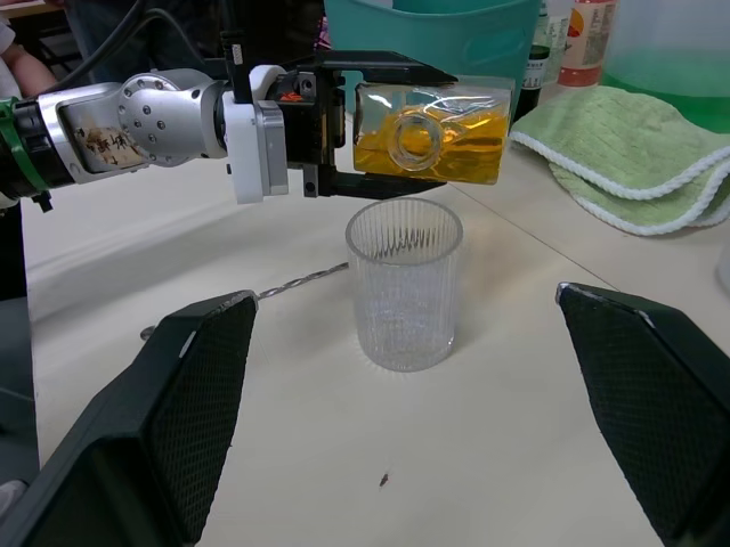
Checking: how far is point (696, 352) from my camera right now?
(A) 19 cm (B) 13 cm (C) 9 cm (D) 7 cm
D
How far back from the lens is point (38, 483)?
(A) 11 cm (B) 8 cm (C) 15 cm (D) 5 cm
D
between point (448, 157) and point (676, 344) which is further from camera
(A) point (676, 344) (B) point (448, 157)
B
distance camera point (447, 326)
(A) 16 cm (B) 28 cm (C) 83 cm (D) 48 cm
B
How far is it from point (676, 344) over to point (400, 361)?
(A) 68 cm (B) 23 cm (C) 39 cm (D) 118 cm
B
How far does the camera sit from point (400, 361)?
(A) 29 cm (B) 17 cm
A
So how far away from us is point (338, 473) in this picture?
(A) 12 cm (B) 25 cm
B
